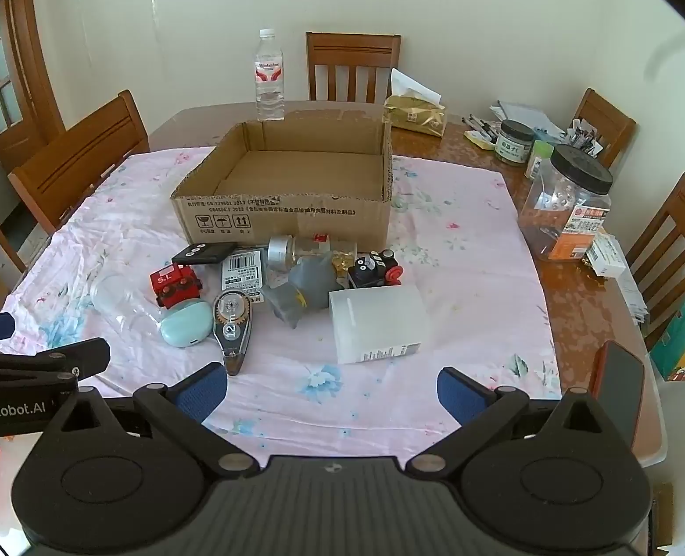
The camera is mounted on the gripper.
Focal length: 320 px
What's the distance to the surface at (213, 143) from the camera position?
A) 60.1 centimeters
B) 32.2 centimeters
A) 60.1 centimeters
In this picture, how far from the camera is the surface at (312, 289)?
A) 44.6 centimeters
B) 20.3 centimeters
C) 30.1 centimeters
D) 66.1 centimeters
C) 30.1 centimeters
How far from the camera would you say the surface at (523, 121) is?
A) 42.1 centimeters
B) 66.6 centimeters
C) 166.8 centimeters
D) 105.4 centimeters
D) 105.4 centimeters
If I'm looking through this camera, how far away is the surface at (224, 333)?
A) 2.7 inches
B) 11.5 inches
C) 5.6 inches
B) 11.5 inches
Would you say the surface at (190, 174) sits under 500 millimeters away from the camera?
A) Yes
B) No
A) Yes
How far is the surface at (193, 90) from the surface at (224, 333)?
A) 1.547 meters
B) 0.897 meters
A) 1.547 meters
